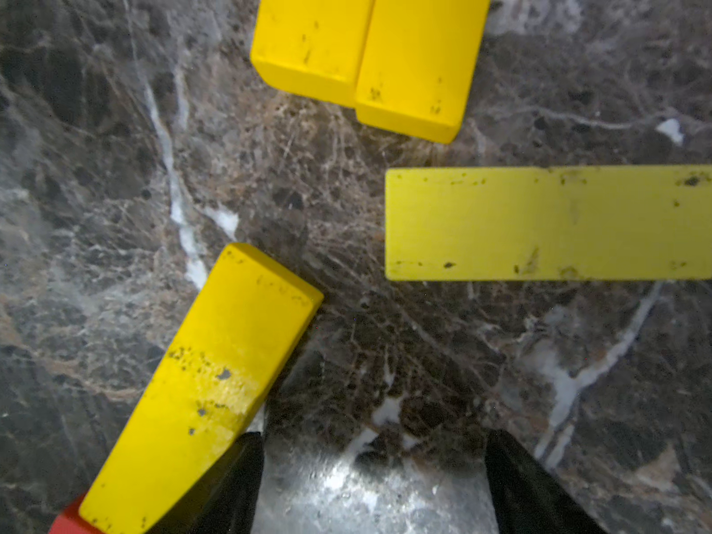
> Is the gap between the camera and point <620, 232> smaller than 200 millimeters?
yes
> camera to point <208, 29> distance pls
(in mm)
roughly 98 millimeters
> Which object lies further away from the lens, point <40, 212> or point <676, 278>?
point <40, 212>
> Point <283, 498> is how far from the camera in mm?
roughly 102 millimeters
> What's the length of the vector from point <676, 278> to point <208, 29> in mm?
roughly 153 millimeters
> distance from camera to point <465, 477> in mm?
roughly 97 millimeters
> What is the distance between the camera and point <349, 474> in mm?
roughly 100 millimeters
